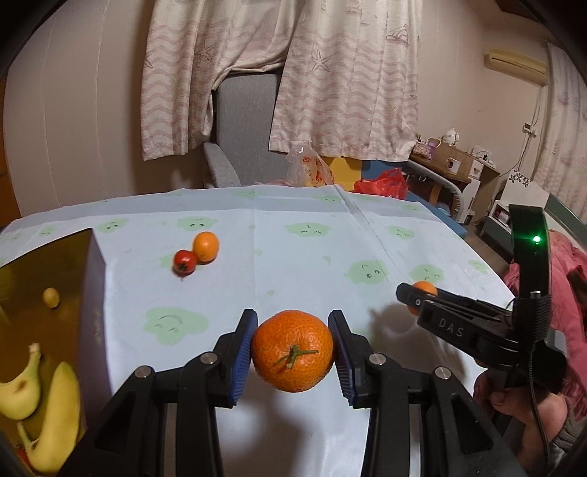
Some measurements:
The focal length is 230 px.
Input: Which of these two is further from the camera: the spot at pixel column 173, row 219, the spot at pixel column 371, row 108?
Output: the spot at pixel column 371, row 108
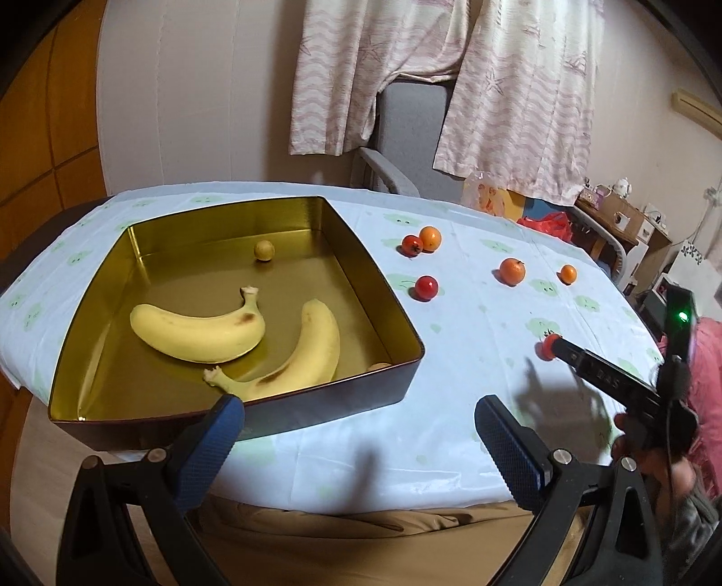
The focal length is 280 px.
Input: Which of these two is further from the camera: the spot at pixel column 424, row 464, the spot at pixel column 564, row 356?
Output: the spot at pixel column 564, row 356
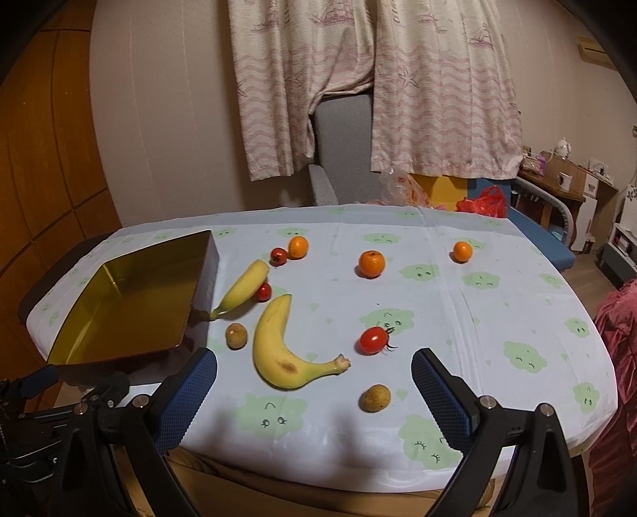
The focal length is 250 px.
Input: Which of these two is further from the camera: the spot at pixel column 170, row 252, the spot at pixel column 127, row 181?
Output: the spot at pixel column 127, row 181
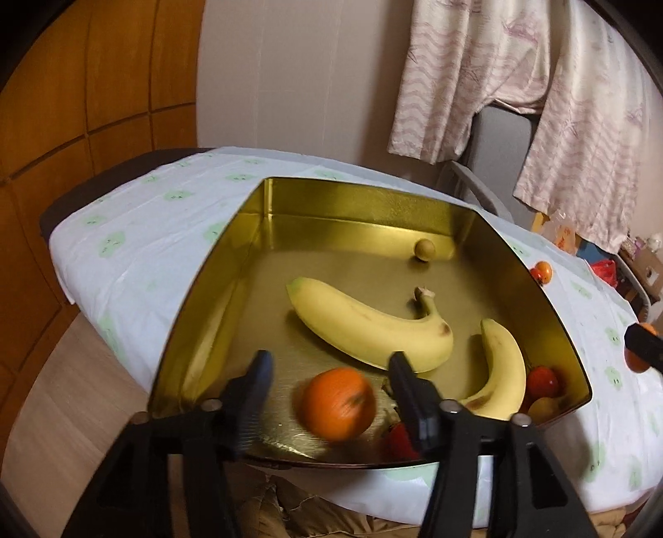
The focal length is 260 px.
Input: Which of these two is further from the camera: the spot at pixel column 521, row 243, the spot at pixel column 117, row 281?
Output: the spot at pixel column 521, row 243
